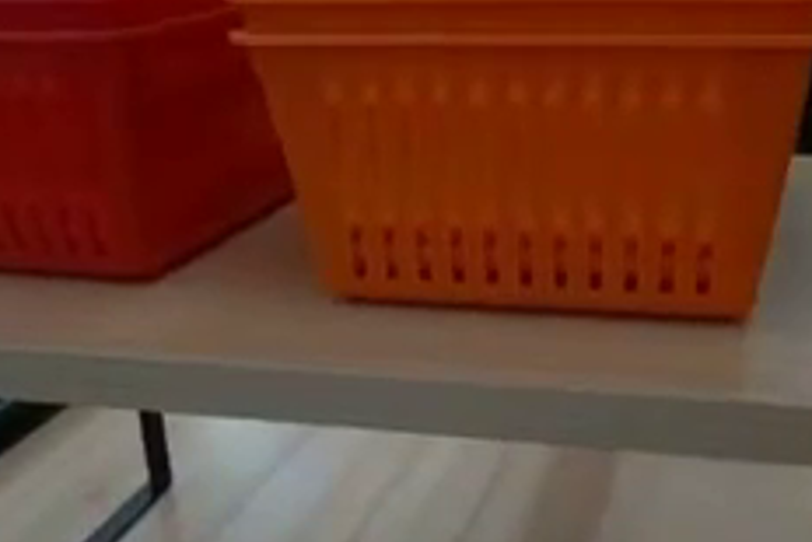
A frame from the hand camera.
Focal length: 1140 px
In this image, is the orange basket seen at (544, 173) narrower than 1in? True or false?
false
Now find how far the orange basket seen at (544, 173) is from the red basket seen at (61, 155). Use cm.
~10.7cm
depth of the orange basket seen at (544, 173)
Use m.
Close to 0.221m.
